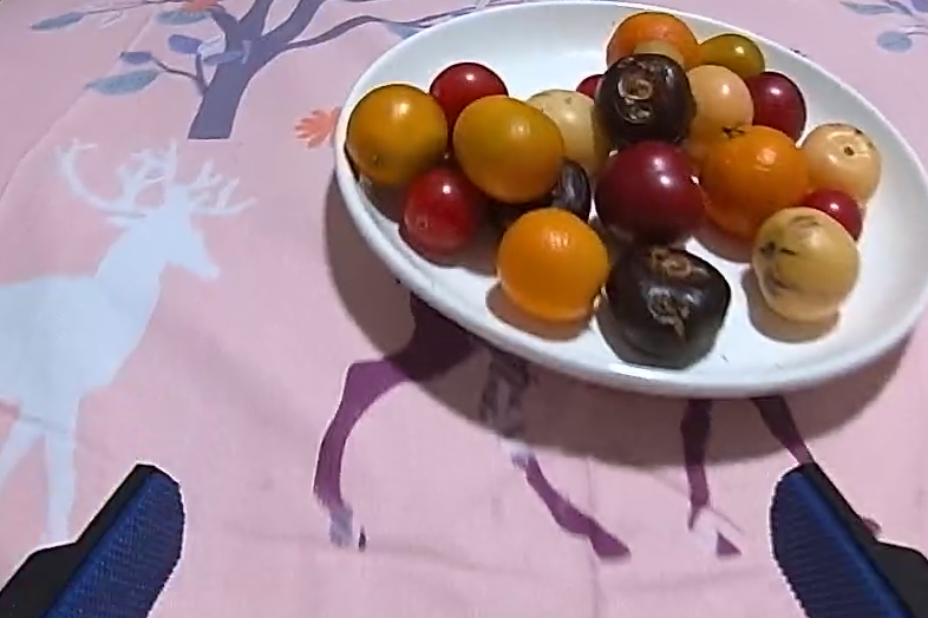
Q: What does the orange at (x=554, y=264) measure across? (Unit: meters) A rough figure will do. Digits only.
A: 0.04
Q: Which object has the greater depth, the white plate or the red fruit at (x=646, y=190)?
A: white plate
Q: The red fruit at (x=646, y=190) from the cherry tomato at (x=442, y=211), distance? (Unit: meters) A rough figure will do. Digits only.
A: 0.07
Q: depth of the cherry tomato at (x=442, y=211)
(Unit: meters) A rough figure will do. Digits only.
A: 0.25
